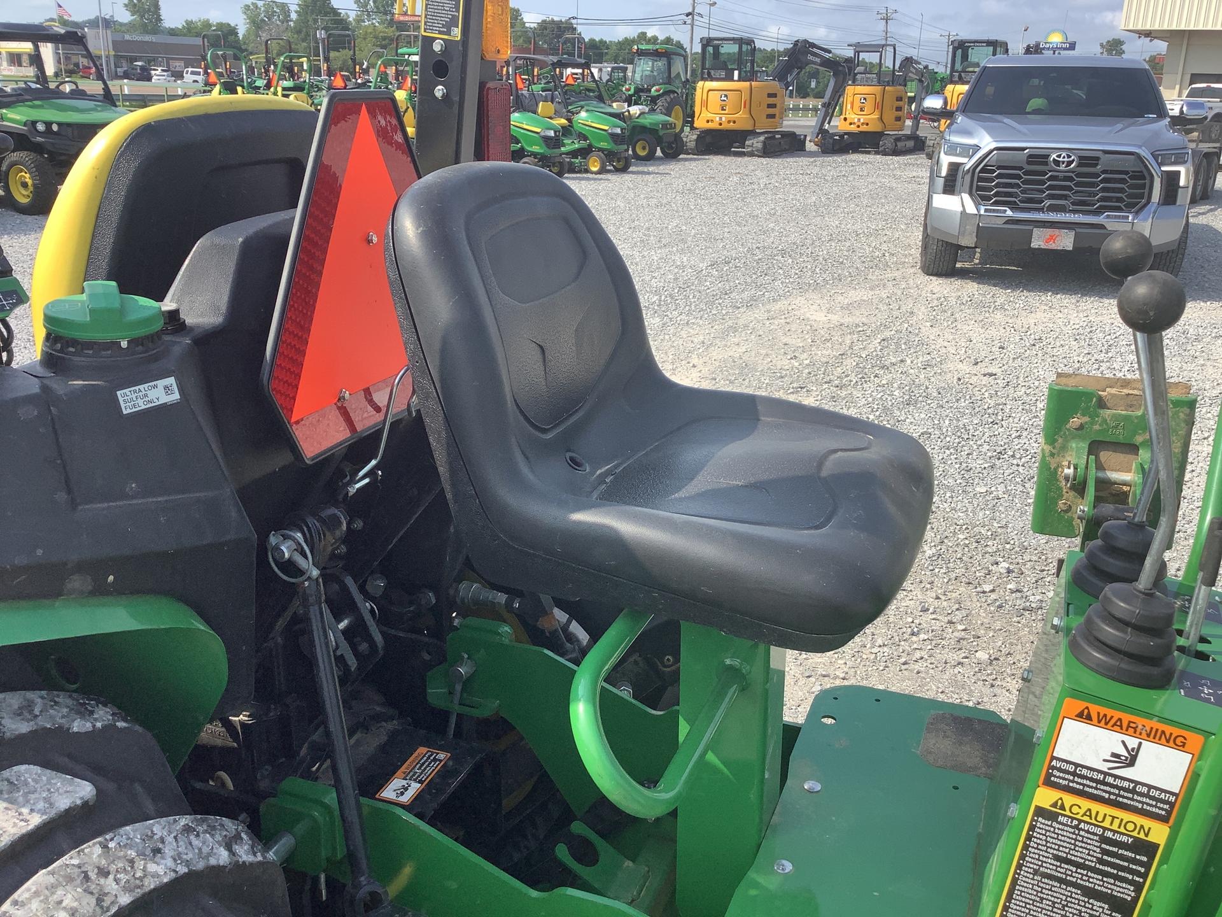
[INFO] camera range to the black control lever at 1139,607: 1.41 m
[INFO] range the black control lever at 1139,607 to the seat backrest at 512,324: 0.71 m
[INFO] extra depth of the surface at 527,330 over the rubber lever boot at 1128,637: 0.38 m
